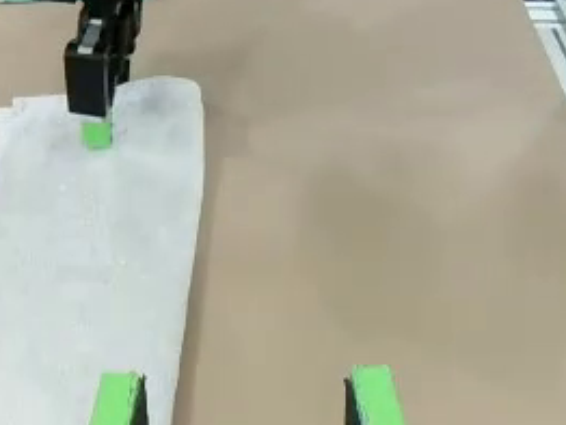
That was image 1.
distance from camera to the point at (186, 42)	68.6 cm.
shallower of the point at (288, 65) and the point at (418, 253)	The point at (418, 253).
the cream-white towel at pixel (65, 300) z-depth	49.8 cm.
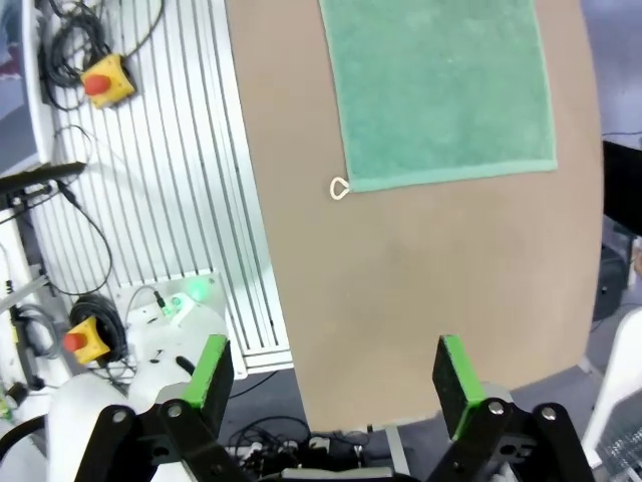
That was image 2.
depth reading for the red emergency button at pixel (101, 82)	47.5 cm.
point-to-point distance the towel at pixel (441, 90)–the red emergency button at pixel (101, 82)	53.2 cm.
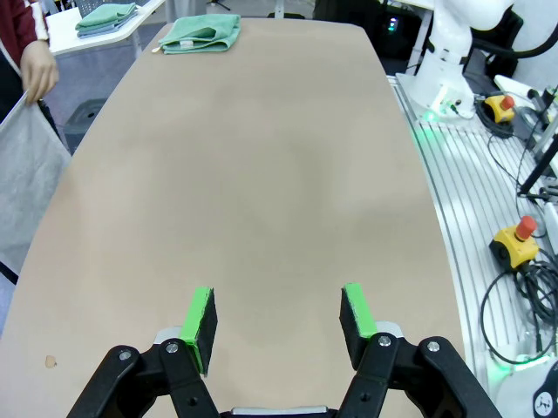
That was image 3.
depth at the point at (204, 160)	46.6 cm.
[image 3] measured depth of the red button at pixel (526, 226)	46.7 cm.
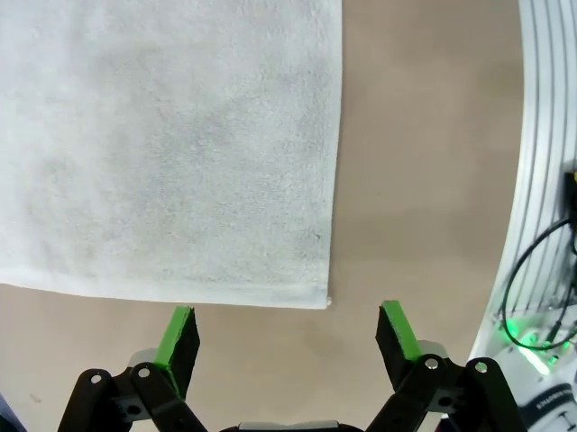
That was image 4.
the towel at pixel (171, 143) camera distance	19.2 cm.
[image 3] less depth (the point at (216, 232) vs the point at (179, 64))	The point at (216, 232).
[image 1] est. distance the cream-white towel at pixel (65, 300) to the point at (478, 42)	42.4 cm.
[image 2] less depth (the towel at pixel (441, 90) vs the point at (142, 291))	The towel at pixel (441, 90).
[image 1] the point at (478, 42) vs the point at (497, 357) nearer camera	The point at (497, 357).
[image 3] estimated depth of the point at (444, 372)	8.0 cm.
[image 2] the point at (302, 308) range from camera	54.7 cm.
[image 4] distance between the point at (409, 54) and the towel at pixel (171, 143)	15.7 cm.
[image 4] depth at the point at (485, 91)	17.7 cm.
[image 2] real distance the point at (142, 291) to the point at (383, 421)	53.2 cm.
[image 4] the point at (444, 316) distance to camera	23.0 cm.
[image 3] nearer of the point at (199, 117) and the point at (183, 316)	The point at (183, 316).
